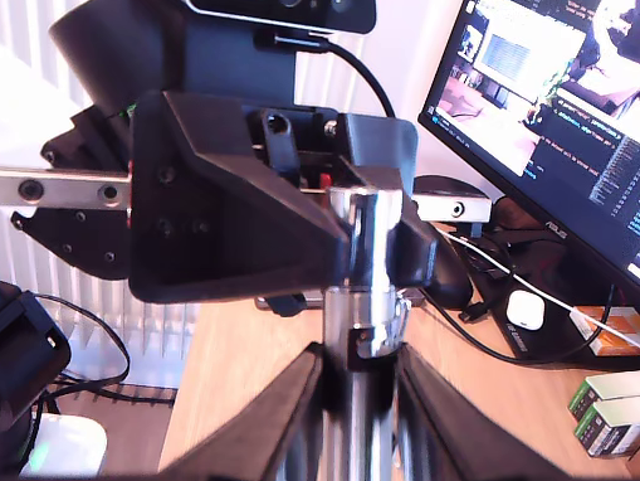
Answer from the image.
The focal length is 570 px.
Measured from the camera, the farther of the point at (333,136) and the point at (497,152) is the point at (497,152).
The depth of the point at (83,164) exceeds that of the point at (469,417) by 18.4 cm.
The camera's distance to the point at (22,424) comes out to 45.6 cm.
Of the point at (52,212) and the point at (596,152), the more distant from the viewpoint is the point at (596,152).
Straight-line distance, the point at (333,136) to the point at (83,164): 14.1 cm.
